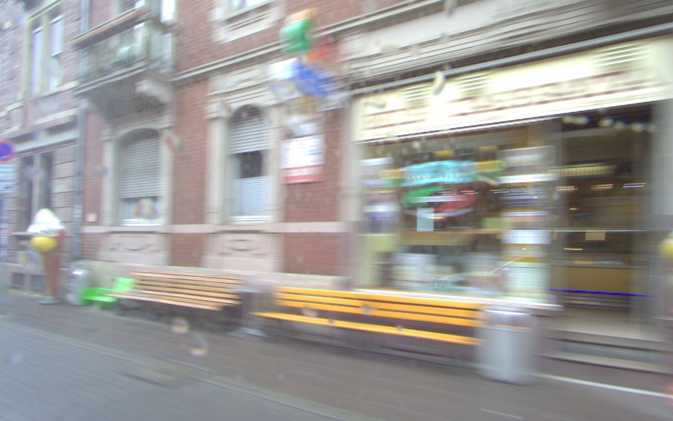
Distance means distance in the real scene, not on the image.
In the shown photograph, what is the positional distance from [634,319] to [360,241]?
4348mm

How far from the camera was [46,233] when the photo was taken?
29.4ft

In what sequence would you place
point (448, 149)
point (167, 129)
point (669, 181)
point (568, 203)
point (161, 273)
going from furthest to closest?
1. point (568, 203)
2. point (167, 129)
3. point (161, 273)
4. point (448, 149)
5. point (669, 181)

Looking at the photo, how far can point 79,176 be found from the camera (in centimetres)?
989

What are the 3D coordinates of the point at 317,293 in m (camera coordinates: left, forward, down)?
(0.27, 5.87, 1.15)

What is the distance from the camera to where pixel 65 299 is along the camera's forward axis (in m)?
9.17

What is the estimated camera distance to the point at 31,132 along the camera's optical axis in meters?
11.0

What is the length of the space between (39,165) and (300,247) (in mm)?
8825

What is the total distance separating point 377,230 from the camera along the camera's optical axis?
573 centimetres

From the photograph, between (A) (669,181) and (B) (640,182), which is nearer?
(A) (669,181)

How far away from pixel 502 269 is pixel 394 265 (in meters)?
1.52

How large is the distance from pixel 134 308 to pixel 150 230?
59.1 inches

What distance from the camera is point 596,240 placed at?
8.68m

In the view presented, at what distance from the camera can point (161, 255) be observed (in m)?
8.08

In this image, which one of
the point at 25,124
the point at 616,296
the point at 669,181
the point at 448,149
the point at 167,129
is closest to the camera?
the point at 669,181

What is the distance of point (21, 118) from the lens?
1184 centimetres

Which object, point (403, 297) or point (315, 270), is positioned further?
point (315, 270)

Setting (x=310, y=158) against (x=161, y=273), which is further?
(x=161, y=273)

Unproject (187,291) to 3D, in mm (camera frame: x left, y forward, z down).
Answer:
(2637, 7212, 1381)

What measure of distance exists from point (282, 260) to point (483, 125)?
3.52 m

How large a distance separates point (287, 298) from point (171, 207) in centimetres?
350

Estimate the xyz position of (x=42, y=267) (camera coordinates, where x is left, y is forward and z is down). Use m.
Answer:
(6.46, 9.03, 1.21)

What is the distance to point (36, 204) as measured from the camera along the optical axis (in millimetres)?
10964
